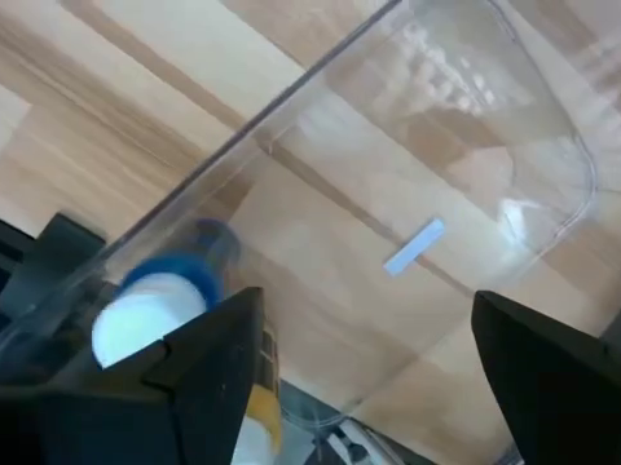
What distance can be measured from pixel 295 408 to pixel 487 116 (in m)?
0.20

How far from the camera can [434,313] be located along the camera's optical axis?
24.0cm

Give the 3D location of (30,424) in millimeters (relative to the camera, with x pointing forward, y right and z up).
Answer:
(36, -23, -16)

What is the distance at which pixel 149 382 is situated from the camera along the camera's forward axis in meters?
0.06

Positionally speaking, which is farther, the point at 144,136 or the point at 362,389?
the point at 362,389

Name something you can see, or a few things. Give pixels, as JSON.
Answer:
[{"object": "blue band", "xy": [192, 268]}, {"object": "clear container", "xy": [537, 103]}]

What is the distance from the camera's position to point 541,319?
0.08 meters

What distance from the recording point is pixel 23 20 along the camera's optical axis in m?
0.18

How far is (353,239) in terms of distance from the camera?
22.4 centimetres

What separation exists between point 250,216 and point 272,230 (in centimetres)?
1.3

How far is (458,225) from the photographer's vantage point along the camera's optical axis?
230mm

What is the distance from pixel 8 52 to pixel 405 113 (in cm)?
18.1

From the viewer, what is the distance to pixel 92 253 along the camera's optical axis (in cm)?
20.6

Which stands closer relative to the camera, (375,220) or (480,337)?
(480,337)

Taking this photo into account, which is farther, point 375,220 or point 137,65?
point 375,220

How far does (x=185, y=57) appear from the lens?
7.68 inches

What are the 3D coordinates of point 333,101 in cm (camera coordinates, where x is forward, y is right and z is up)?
(20.7, 1.1, 6.5)

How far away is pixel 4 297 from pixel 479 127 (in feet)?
0.82
